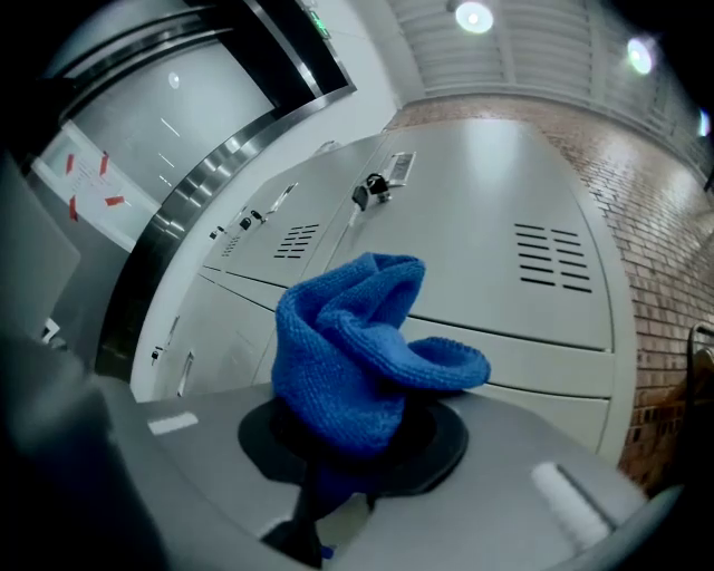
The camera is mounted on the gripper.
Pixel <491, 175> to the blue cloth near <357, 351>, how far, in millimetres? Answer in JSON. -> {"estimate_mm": 235}
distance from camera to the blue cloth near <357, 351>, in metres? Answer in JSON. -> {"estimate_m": 0.062}
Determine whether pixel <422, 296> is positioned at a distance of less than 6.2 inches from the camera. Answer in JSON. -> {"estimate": true}
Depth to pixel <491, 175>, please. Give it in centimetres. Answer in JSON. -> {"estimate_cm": 14.6}
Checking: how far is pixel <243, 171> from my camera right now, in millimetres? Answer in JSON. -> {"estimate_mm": 595}
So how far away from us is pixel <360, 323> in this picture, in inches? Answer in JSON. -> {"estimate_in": 2.8}
